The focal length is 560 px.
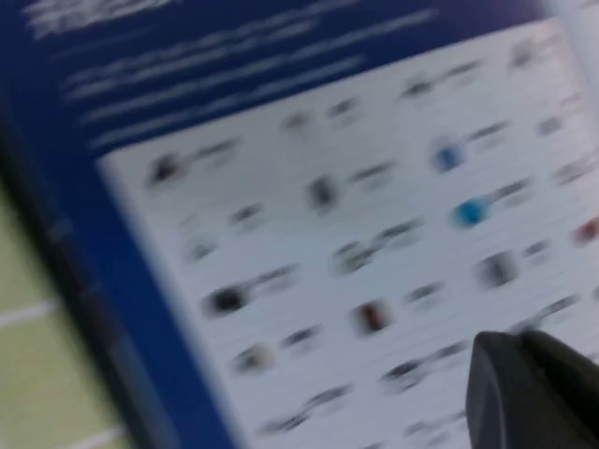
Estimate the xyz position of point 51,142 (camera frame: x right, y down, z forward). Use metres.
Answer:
(-0.069, -0.026, 0.161)

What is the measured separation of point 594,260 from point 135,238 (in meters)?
0.19

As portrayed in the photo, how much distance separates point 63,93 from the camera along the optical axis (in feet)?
0.54

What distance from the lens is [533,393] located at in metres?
0.09

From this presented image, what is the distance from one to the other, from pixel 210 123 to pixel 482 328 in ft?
0.42

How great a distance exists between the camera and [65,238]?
0.16 metres

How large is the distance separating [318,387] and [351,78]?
0.11 m

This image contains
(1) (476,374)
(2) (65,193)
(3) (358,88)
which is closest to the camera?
(1) (476,374)

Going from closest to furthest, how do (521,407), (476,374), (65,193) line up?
(521,407) → (476,374) → (65,193)

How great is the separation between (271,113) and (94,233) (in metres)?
0.07

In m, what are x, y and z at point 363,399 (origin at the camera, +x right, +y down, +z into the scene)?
(0.023, 0.058, 0.196)

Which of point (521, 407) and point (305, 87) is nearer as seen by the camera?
point (521, 407)

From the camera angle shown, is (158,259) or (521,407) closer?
(521,407)

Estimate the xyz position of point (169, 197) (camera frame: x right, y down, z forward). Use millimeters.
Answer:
(-39, -11, 173)

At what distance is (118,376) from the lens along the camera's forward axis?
16.5 cm

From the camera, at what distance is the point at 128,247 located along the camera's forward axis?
0.17 m

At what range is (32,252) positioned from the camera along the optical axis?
15.8 cm

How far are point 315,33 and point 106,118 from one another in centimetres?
7.7

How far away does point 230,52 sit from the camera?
18.3cm

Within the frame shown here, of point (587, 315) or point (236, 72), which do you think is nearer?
point (236, 72)

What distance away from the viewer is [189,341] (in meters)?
0.17

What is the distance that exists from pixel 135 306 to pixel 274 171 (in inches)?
2.42

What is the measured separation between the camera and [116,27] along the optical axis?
170mm
